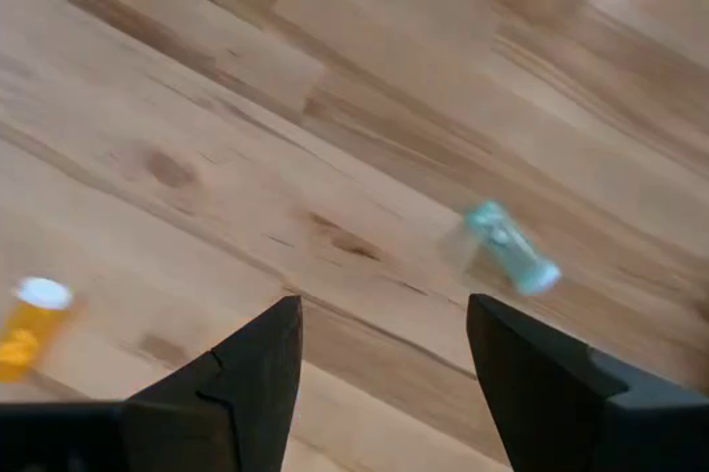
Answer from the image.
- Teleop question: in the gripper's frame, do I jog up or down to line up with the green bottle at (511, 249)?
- Down
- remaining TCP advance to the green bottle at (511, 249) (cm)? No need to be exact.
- 17 centimeters
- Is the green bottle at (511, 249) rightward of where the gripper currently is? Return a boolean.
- True
